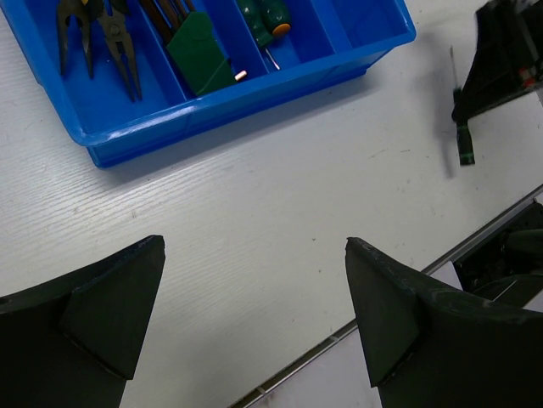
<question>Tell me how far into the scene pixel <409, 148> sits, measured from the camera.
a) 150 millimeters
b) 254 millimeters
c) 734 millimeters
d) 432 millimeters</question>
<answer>d)</answer>
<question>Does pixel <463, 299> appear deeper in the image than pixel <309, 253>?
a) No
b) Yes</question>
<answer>a)</answer>
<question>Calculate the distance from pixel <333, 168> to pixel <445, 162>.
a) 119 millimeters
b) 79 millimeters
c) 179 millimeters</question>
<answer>c)</answer>
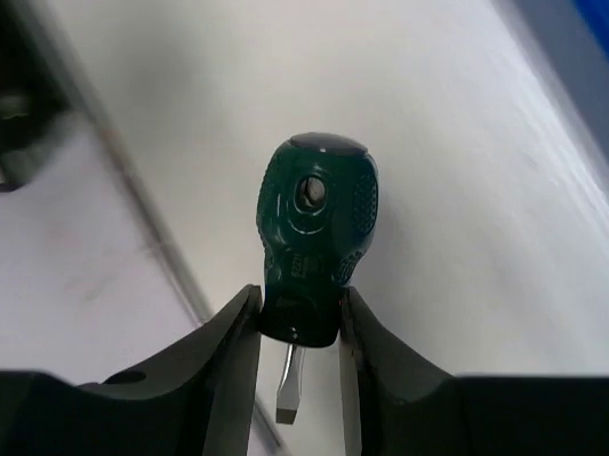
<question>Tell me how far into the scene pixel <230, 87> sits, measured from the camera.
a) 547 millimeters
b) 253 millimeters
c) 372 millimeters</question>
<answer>b)</answer>
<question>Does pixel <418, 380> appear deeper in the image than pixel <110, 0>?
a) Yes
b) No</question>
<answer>b)</answer>
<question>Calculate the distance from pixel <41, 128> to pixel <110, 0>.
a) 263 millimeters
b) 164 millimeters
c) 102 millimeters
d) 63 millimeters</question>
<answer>c)</answer>
